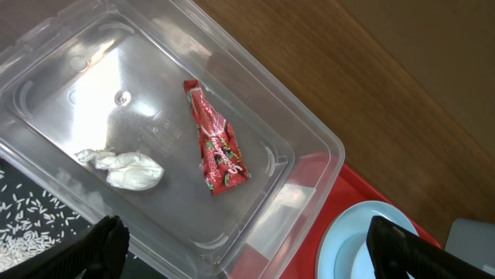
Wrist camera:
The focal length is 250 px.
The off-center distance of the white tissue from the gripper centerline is 11.1cm left.
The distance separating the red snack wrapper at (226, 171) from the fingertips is 20.3cm.
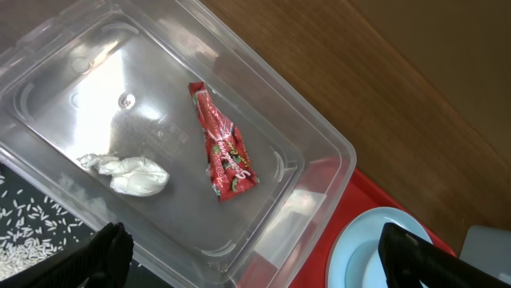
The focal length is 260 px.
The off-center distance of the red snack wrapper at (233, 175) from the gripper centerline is 2.6cm left.
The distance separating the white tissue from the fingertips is 18.7cm.
